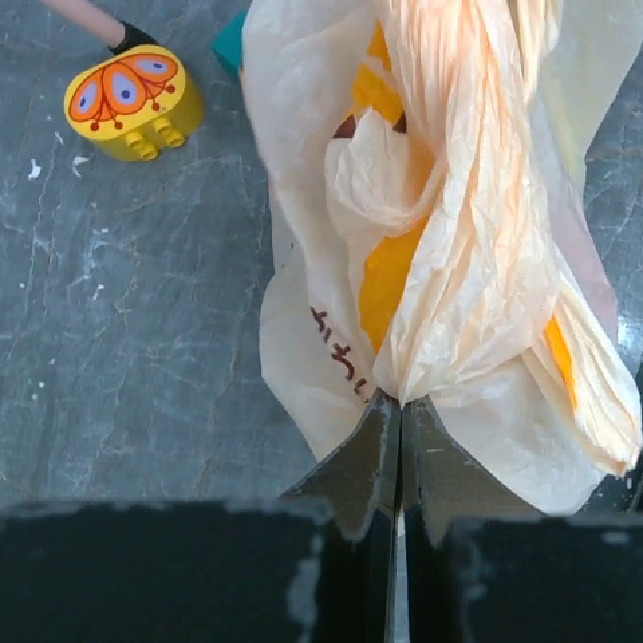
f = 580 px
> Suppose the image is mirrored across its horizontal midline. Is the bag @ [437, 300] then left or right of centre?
Right
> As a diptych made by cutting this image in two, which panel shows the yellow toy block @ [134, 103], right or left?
Left
